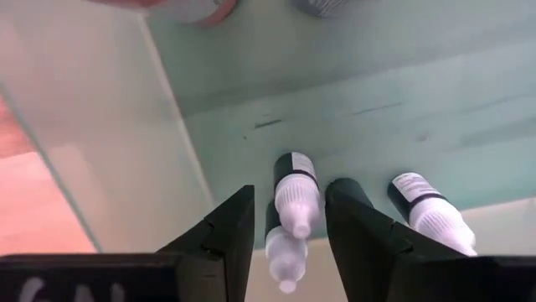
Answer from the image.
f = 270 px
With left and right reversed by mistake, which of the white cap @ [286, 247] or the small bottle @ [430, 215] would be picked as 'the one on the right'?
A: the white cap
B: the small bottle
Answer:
A
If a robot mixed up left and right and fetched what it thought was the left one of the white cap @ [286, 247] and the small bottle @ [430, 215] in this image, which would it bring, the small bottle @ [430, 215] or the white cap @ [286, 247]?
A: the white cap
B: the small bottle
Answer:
B
